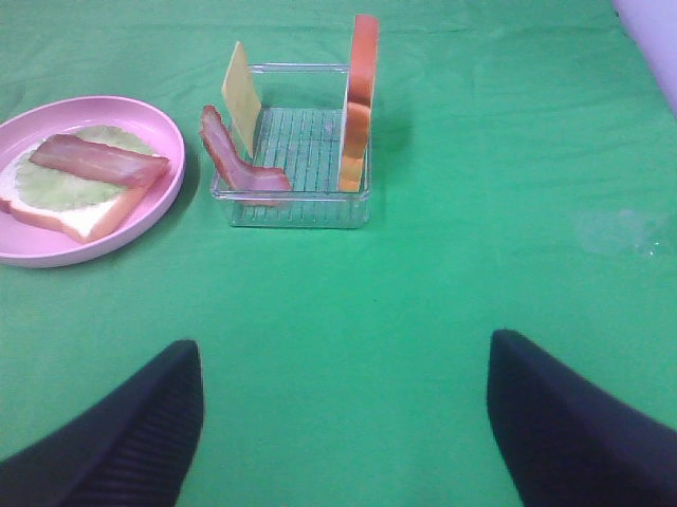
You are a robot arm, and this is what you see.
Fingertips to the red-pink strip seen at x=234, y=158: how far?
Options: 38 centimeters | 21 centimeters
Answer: 38 centimeters
